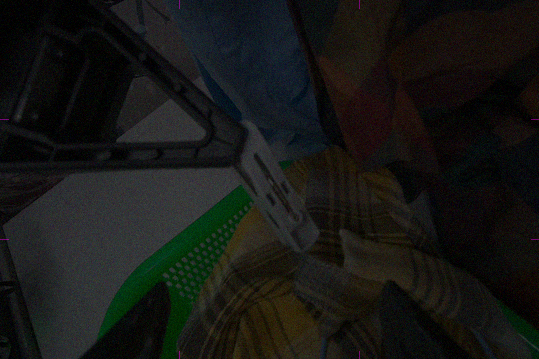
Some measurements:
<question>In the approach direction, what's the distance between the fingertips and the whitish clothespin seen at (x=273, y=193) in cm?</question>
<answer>2.2 centimeters</answer>
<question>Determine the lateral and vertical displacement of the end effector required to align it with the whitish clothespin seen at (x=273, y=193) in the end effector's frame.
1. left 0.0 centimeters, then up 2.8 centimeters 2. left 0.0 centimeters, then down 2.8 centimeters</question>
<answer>1.</answer>
